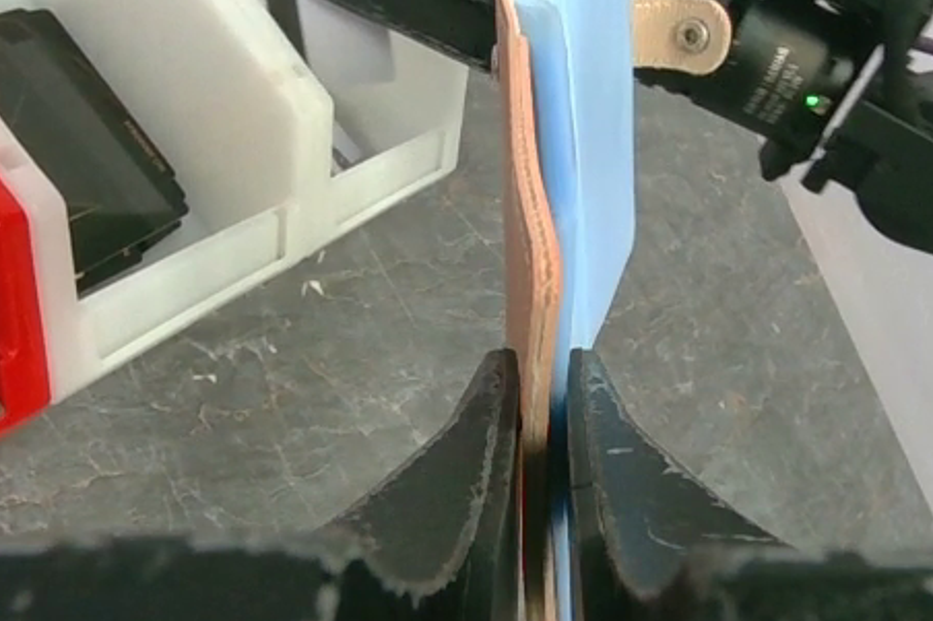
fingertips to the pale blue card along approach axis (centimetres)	4.2
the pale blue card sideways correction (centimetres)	0.3 right
